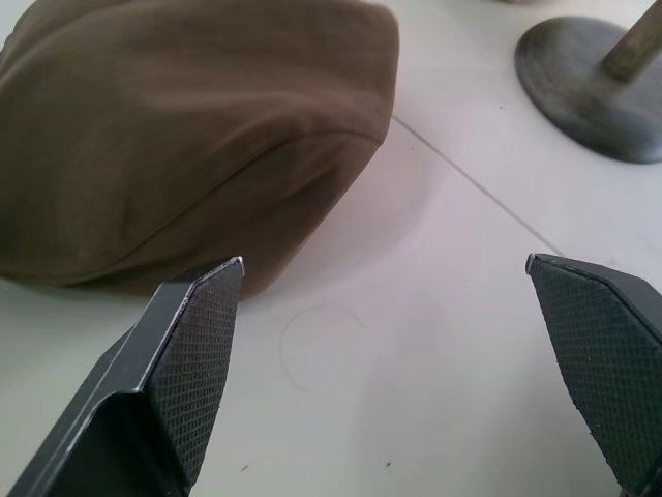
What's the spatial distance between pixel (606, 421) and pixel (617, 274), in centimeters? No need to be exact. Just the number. 3
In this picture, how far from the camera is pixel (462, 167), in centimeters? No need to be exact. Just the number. 29
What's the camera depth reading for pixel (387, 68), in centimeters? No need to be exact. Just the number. 21
